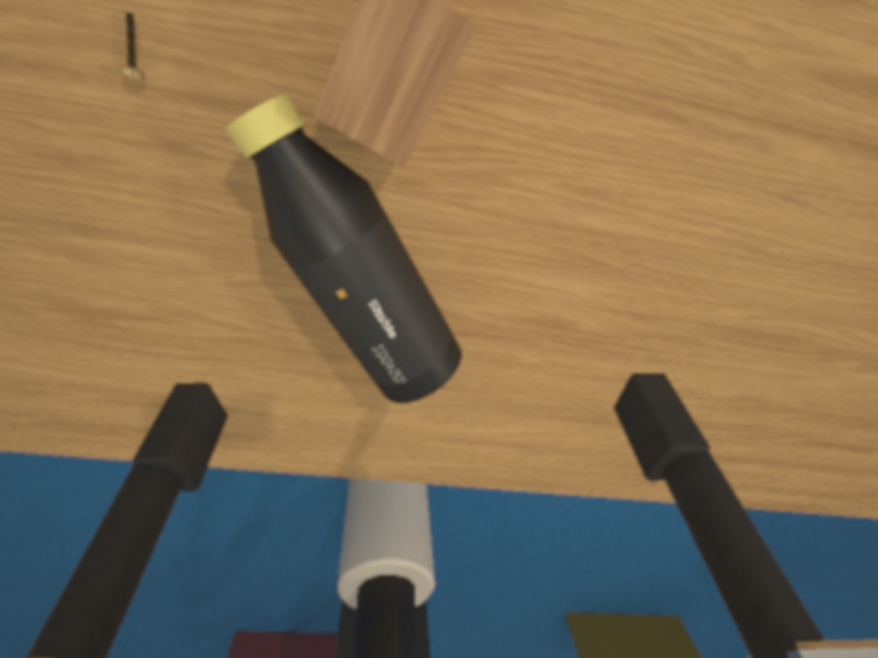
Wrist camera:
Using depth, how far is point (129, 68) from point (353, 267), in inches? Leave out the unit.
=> 5.2
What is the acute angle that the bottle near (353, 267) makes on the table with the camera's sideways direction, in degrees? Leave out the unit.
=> 65
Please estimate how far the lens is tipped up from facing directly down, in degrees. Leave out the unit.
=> 32
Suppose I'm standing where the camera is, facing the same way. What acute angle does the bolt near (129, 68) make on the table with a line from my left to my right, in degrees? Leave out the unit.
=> 72
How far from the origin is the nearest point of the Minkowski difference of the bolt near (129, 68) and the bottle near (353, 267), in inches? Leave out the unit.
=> 1.9
